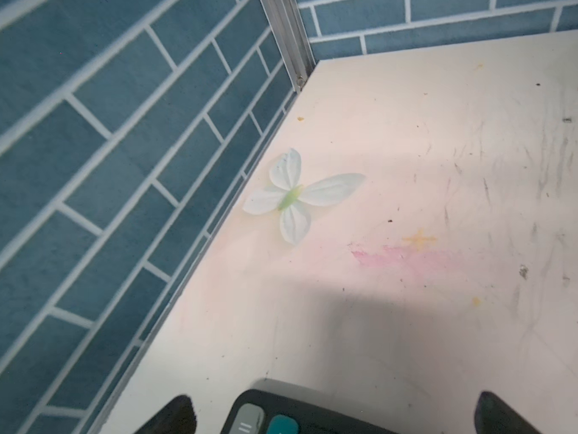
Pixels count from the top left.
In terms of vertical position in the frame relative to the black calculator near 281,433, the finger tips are further up.
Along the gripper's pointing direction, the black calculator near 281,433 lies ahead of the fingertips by 0.033 metres.
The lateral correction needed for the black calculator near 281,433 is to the left.
